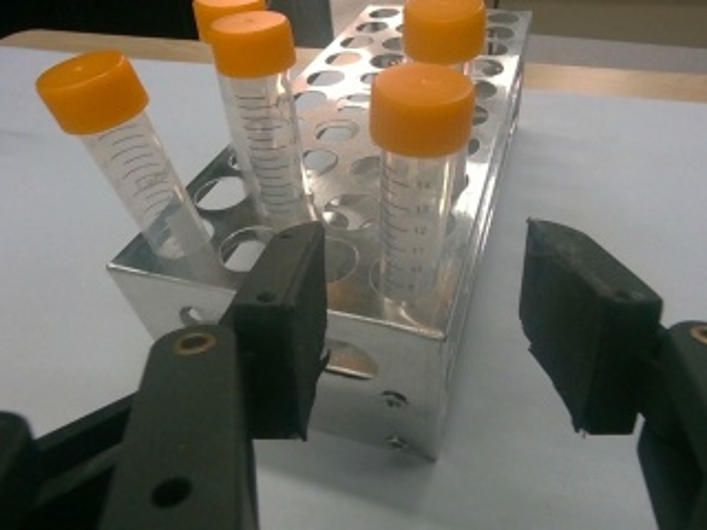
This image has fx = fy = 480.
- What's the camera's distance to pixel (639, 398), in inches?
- 3.0 in
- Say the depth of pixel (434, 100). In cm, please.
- 9.7 cm
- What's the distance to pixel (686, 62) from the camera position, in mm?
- 1853 mm
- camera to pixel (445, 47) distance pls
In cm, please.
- 11.6 cm
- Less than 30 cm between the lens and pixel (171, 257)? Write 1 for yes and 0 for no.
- 1
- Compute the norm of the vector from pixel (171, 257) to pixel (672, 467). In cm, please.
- 13.3 cm
